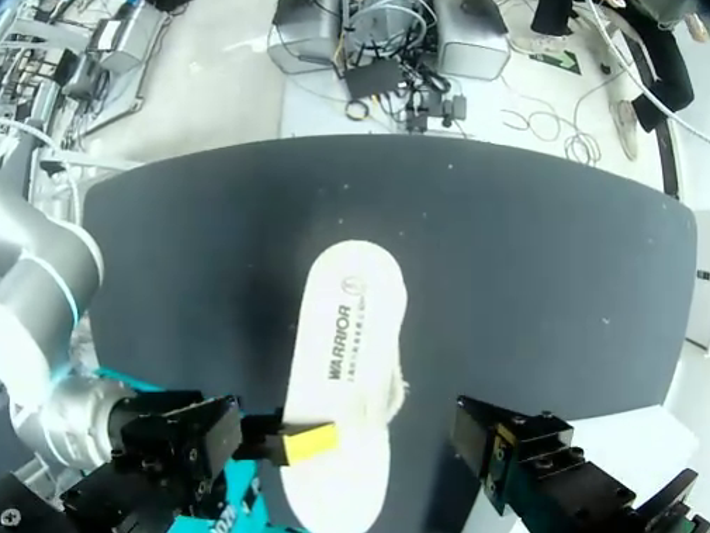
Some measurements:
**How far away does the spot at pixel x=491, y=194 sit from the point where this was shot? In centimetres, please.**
31.8 cm, roughly.

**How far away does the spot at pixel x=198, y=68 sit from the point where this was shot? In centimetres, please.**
111.5 cm, roughly.

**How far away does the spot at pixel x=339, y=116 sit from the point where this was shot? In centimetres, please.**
97.3 cm, roughly.

